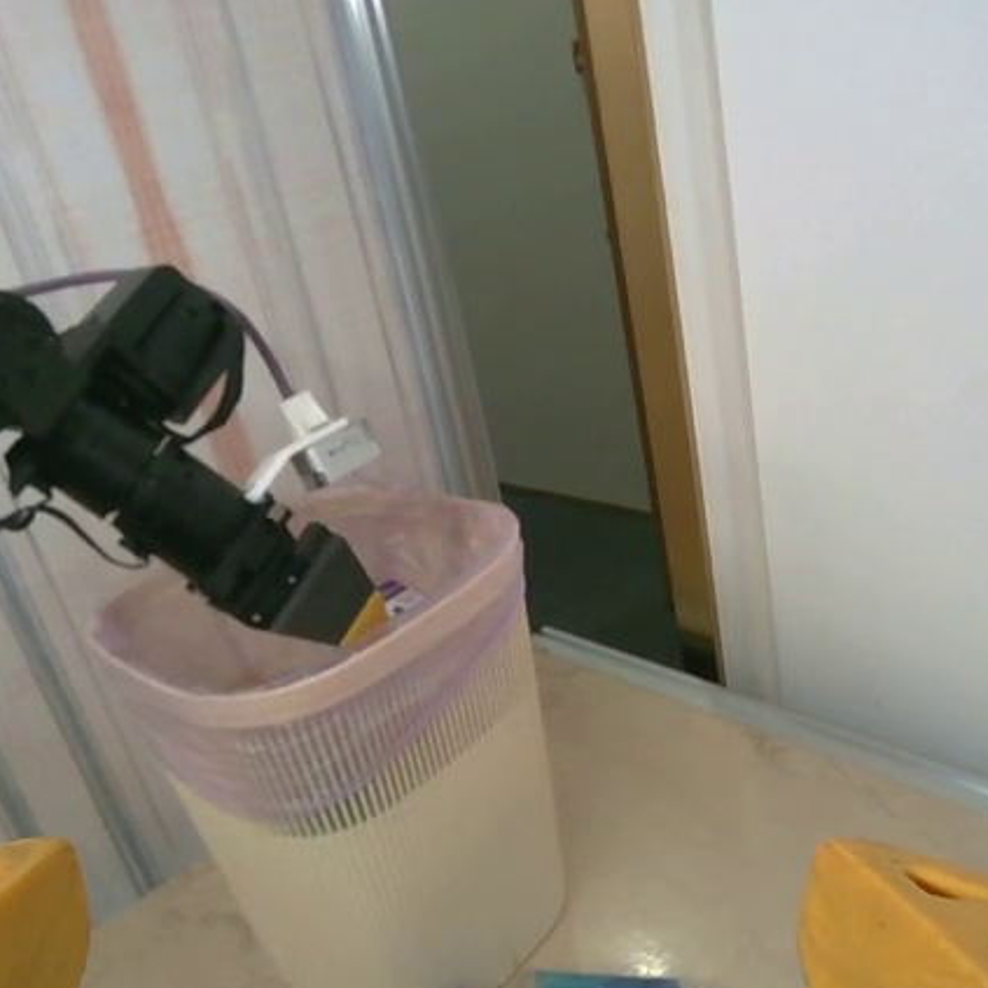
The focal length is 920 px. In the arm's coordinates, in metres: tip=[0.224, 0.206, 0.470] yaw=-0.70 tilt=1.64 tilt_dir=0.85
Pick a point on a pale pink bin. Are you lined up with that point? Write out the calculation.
Pale pink bin: pixel (365, 788)
Spot straight below the gripper: below the image
Offset right in the image ≈ -0.097 m
Offset up in the image ≈ 0.340 m
Image right, in the arm's axes = (cos(yaw), sin(yaw)) = (cos(-0.70), sin(-0.70)) = (0.765, -0.644)
Image up, in the arm's axes = (-sin(yaw), cos(yaw)) = (0.644, 0.765)
Move = offset right · image right + offset up · image up = -0.097 · (0.765, -0.644) + 0.340 · (0.644, 0.765) = (0.145, 0.323) m
New position = tip + move = (0.224, 0.206) + (0.145, 0.323) = (0.369, 0.529) m
Distance to move = √(0.145² + 0.323²) = 0.354 m
Lined up (within 0.02 m)? 0.354 ≥ 0.02, so no
